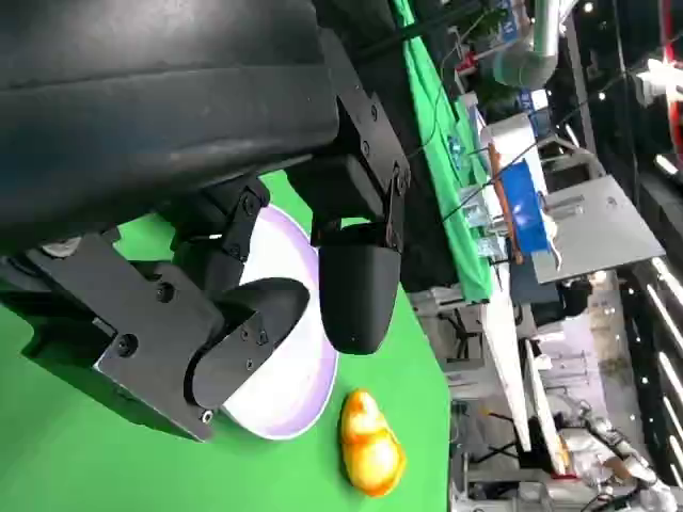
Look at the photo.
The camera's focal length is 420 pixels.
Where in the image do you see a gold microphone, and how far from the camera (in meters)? No gold microphone in view
